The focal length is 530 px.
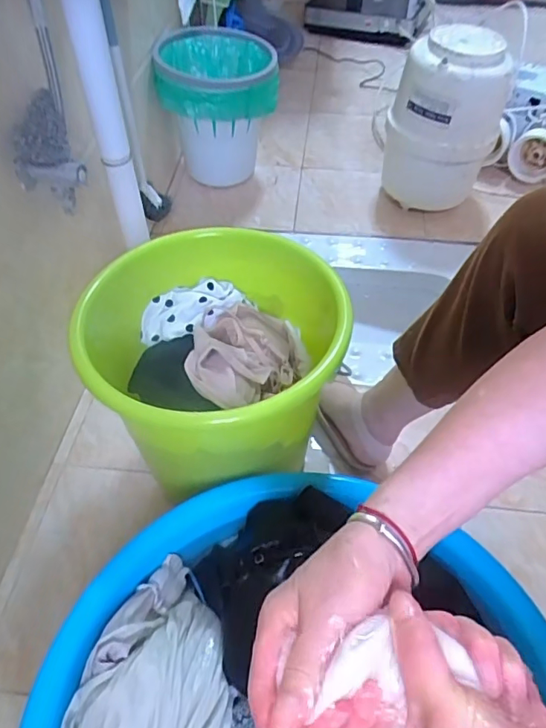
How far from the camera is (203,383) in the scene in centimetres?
58.6

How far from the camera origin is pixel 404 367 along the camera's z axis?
2.149 ft

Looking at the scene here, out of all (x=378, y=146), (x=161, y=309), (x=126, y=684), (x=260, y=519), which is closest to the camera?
(x=126, y=684)

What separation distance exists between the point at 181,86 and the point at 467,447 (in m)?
0.975

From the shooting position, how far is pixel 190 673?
1.633 feet

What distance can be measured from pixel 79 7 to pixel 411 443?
2.528 ft

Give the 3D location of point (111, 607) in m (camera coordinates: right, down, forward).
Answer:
(-0.167, 0.253, 0.547)

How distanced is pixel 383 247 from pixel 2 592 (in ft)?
3.137

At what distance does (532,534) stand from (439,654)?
54.3cm

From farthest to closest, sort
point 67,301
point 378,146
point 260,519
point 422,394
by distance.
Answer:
1. point 378,146
2. point 67,301
3. point 422,394
4. point 260,519

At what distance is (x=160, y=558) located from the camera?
57.9cm

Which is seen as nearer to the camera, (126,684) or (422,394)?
(126,684)

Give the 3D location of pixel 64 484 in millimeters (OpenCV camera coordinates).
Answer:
(-319, 184, 804)

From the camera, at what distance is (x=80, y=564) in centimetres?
69.2

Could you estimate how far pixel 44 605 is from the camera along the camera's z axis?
67.1cm

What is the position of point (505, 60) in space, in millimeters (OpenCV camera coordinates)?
(463, -603, 1046)

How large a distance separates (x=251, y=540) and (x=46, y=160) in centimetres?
52.6

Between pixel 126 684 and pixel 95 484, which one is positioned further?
pixel 95 484

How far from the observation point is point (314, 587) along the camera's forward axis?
0.299 meters

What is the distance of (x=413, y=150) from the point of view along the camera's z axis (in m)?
1.107

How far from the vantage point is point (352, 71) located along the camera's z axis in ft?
5.688

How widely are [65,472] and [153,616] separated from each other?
0.354 metres

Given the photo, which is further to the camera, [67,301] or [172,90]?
[172,90]
